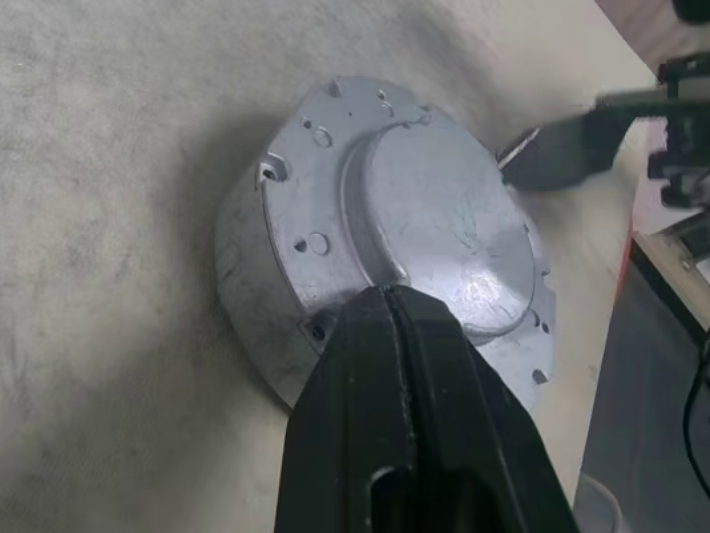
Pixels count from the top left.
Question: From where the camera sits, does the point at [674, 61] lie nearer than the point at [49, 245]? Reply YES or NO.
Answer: NO

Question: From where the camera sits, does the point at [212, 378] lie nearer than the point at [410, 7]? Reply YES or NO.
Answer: YES

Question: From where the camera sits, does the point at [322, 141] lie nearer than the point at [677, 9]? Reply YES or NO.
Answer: YES

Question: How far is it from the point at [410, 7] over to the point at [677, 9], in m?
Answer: Roughly 0.117 metres in a straight line.

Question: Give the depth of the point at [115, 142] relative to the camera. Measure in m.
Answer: 0.125 metres or so.

